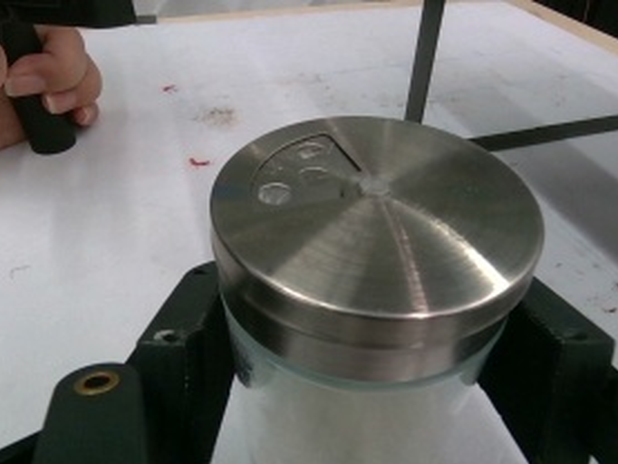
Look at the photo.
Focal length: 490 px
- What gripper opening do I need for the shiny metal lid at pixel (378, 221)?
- Around 36 mm across.
